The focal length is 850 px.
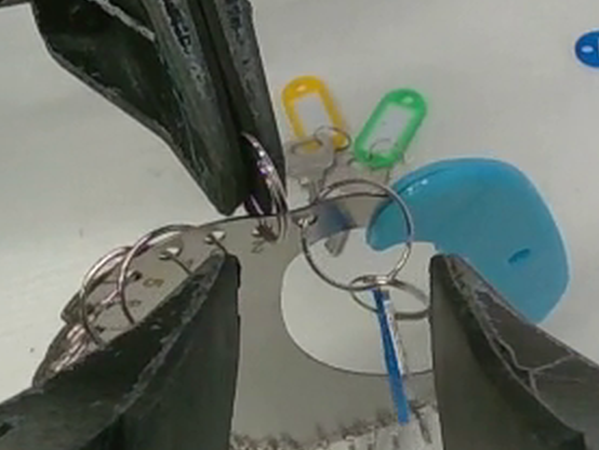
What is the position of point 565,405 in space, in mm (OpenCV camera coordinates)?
(26, 18, 82)

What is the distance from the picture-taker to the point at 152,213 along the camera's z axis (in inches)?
15.44

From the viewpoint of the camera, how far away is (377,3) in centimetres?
43.5

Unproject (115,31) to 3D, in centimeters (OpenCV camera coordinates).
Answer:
(-3.7, -3.9, 17.0)

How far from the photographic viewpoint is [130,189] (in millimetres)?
401

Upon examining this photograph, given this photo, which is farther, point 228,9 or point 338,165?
point 338,165

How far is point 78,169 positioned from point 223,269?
29.2 centimetres

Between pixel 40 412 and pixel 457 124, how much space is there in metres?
0.33

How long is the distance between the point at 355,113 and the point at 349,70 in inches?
1.08

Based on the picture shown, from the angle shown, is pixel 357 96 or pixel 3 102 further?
pixel 3 102

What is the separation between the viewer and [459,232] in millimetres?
198

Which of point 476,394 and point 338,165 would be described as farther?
point 338,165

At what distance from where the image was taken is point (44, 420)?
79 millimetres

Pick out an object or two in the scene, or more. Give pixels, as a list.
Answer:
- keyring [303, 234]

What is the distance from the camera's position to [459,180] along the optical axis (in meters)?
0.20

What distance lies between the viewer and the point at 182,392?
0.09m

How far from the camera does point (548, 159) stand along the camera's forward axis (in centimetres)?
37.1

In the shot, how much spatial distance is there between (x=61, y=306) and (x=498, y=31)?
0.24 m
